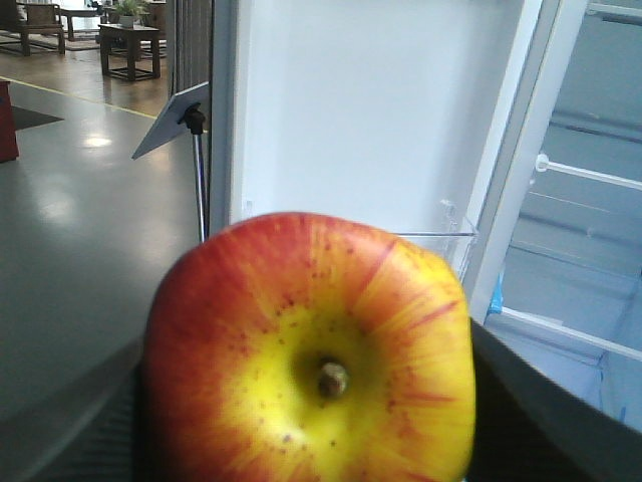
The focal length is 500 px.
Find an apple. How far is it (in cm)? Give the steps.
Location: (312, 351)
Edge pixels: (142, 346), (471, 346)
Size in the image = 471 - 142 = 329 px
True size ~ 6.0 cm
Distance from the camera = focal length * true size / size in the image = 500 * 6.0 / 329 = 9.1 cm
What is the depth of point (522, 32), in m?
0.526
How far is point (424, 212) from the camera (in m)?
0.663
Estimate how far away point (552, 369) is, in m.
1.348
